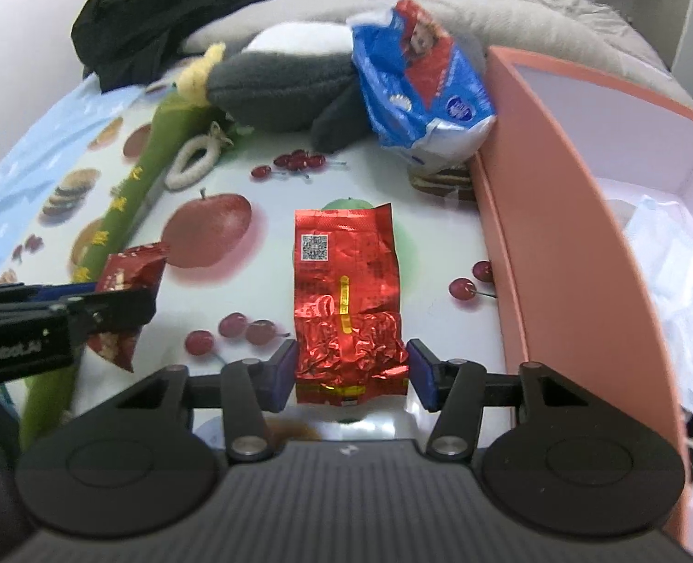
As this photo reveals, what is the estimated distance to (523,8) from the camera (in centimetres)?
40.9

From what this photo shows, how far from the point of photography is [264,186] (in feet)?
0.968

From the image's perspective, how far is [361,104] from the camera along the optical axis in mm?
293

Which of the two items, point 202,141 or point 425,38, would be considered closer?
point 425,38

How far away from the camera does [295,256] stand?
0.164 metres

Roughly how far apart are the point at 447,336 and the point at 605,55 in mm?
651

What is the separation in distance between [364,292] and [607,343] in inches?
4.20

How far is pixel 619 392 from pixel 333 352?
0.116m

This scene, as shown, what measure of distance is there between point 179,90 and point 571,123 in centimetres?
37.4

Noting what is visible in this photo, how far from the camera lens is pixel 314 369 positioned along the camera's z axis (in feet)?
0.479

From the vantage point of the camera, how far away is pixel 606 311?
0.095 metres

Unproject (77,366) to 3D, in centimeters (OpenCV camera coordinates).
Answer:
(-20.6, 6.9, 19.8)

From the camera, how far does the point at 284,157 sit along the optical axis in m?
0.316

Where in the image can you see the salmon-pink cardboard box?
(553, 238)

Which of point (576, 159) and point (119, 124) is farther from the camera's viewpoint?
point (119, 124)

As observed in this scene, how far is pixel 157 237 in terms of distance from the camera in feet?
0.877

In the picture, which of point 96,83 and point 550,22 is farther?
point 96,83

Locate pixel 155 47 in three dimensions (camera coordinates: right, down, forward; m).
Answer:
(-0.366, -0.438, 0.461)
